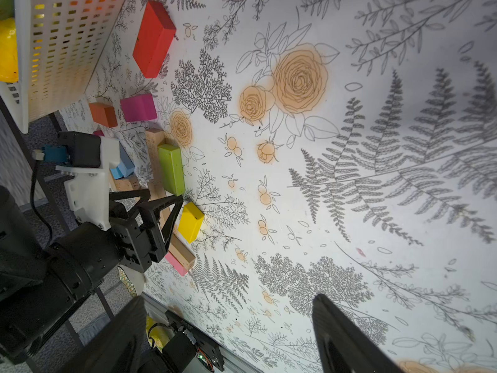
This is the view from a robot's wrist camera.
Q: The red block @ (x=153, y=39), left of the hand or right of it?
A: left
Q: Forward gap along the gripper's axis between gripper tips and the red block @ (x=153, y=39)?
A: 18cm
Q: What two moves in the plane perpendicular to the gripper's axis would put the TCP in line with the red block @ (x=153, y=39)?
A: left 7cm, up 12cm
